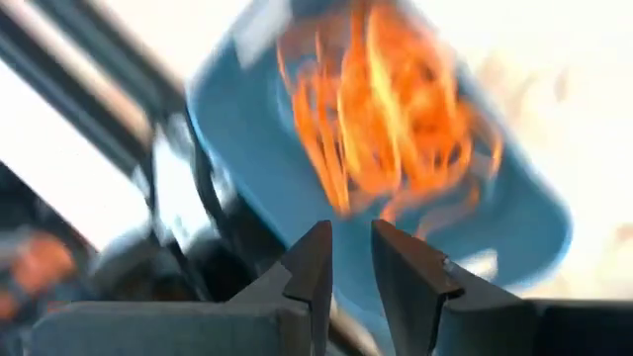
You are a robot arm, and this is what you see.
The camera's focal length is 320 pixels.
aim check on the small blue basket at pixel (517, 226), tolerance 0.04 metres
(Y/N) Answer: N
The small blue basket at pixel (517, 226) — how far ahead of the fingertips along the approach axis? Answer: 3.5 centimetres
